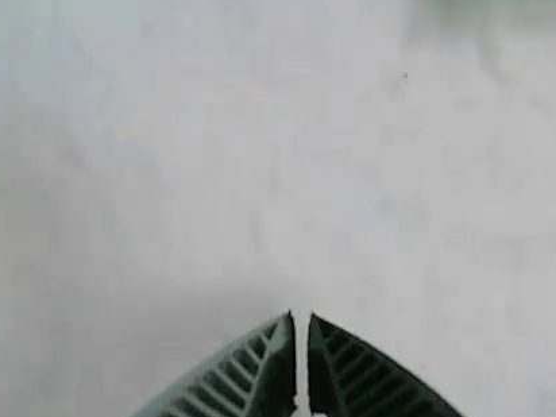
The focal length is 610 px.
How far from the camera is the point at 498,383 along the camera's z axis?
0.469 feet

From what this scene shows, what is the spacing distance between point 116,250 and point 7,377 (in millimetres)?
46

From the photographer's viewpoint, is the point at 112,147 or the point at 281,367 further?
the point at 112,147

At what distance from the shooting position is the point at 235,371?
11.2cm

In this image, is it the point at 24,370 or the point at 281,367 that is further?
the point at 24,370

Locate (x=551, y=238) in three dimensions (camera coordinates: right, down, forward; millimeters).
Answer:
(68, 7, 146)

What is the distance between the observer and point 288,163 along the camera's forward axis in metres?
0.17

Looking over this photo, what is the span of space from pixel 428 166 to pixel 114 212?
0.294 feet

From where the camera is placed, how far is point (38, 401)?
17.4 cm

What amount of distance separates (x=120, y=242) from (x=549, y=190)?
117 millimetres

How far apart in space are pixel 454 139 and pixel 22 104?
131 mm

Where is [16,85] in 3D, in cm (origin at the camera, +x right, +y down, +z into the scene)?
(-8.0, -3.8, 19.8)

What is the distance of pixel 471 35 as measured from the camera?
0.16 m

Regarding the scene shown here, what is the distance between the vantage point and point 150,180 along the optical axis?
0.18 metres

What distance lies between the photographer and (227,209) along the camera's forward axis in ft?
0.56

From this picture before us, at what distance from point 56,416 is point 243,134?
9.2 centimetres

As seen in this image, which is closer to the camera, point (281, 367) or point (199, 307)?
point (281, 367)

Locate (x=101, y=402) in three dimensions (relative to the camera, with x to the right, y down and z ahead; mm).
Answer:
(-47, 52, 168)

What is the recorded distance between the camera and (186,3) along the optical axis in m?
0.19

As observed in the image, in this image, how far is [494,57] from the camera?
6.26 inches

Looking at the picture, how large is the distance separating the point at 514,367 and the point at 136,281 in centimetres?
10.2
